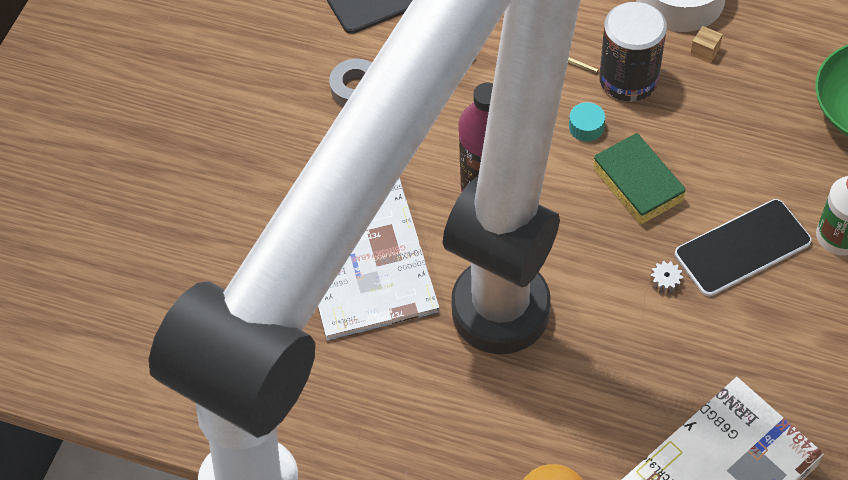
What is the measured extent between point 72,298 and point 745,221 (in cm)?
79.2

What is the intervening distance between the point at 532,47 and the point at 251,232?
55.4 cm

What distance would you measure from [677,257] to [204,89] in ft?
2.077

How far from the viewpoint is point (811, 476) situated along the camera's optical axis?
5.022 feet

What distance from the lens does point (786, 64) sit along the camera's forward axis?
71.64 inches

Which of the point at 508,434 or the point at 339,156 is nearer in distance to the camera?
the point at 339,156

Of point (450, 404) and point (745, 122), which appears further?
point (745, 122)

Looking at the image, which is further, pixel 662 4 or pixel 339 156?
pixel 662 4

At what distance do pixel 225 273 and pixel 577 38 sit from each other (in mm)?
548

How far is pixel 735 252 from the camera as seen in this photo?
1.669 m

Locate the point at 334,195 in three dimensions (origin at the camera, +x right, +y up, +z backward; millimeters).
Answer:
(-67, 33, -1073)

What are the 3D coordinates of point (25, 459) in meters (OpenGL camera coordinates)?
(-0.631, -0.348, -2.286)

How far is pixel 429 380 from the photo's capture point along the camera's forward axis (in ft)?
5.278

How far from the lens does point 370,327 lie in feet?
5.398

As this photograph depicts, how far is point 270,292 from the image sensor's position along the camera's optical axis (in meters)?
1.060

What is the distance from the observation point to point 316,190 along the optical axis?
3.529ft

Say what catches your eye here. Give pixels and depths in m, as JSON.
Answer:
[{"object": "can", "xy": [632, 51], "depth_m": 1.711}, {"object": "cap", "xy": [586, 122], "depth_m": 1.757}]

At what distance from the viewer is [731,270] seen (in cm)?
165.7
